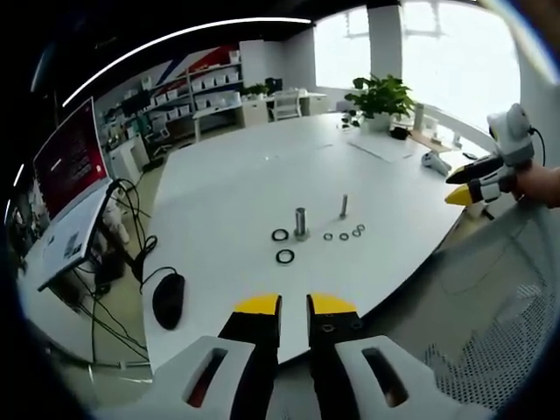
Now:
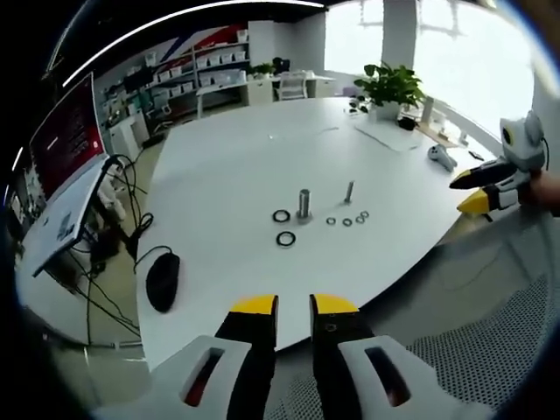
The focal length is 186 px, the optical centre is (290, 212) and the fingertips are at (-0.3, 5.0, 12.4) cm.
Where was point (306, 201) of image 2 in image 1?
[302, 219]
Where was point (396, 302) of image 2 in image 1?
[398, 312]
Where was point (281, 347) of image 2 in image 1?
[284, 360]
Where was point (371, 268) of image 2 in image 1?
[369, 279]
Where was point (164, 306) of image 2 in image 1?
[171, 323]
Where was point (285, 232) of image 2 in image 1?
[284, 250]
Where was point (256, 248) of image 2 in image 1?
[257, 267]
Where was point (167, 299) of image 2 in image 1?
[173, 316]
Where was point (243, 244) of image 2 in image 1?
[244, 263]
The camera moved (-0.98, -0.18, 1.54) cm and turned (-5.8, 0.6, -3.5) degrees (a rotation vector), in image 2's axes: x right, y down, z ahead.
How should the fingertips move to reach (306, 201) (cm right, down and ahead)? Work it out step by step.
Match in image 1: (302, 219)
Lens distortion: small
Without the rotation = (302, 219) rotated by (5.8, -0.6, 3.5) degrees = (300, 201)
Disparity in x = 300 - 306 = -6 px, too small to triangulate
Depth ~ 32.9 cm
Right of the camera = (x - centre x) * depth / focal length = (306 - 290) * 32.9 / 186 = 2.8 cm
Down from the camera = (y - centre y) * depth / focal length = (201 - 212) * 32.9 / 186 = -1.9 cm
Offset = (right, down, depth) - fingertips = (2.8, -1.9, 32.9) - (-0.3, 5.0, 12.4) = (3.1, -6.9, 20.5) cm
Between the fingers? no
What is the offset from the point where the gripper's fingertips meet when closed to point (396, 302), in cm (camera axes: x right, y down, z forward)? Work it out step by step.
Match in image 1: (398, 312)
Lens distortion: too large to triangulate
Depth ~ 24.4 cm
Right of the camera ~ 17.6 cm
Down from the camera ~ 14.9 cm
Offset = (right, down, depth) - fingertips = (17.6, 14.9, 24.4) - (-0.3, 5.0, 12.4) = (17.9, 9.9, 12.0) cm
Between the fingers? no
